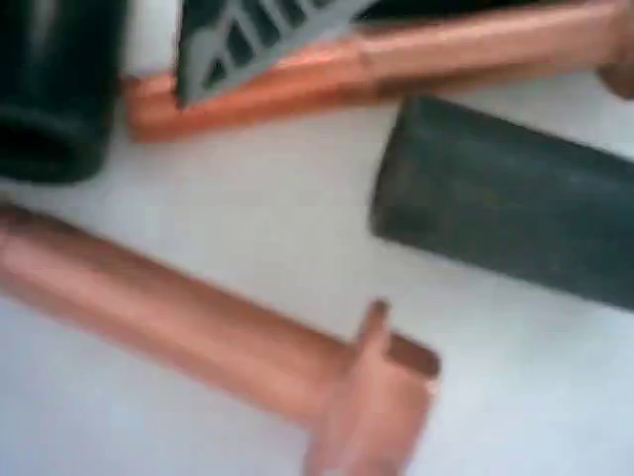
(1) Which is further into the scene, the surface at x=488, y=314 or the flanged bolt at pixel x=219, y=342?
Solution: That's the surface at x=488, y=314.
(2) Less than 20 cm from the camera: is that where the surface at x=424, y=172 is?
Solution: Yes
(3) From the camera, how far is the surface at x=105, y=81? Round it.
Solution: Approximately 11 cm.
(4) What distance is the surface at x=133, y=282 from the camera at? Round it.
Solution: 12 cm or so.
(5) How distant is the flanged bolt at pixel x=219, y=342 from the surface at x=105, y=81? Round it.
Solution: approx 7 cm
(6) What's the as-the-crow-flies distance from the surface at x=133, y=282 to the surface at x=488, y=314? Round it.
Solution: Approximately 11 cm.
